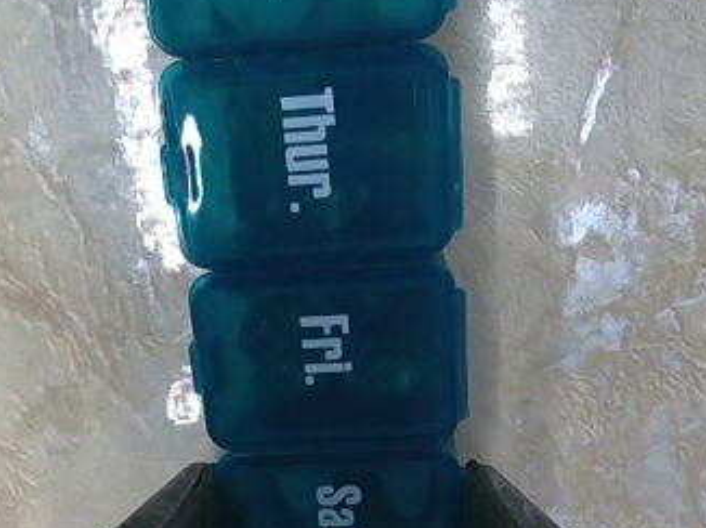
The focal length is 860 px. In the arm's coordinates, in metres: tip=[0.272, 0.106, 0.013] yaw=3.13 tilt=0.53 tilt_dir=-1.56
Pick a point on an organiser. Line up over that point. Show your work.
Organiser: pixel (304, 159)
Where the gripper would land: (344, 481)
Offset right in the picture ~ -0.005 m
Offset up in the picture ~ 0.056 m
Picture right, in the arm's axes = (cos(yaw), sin(yaw)) = (cos(3.13), sin(3.13)) = (-1.000, 0.012)
Picture up, in the arm's axes = (-sin(yaw), cos(yaw)) = (-0.012, -1.000)
Move = offset right * picture right + offset up * picture up = -0.005 * (-1.000, 0.012) + 0.056 * (-0.012, -1.000) = (0.004, -0.056) m
New position = tip + move = (0.272, 0.106) + (0.004, -0.056) = (0.276, 0.050) m
Length of the move = sqrt(0.004**2 + (-0.056)**2) = 0.056 m
Lined up to begin with (within 0.02 m)? 0.056 >= 0.02, so no
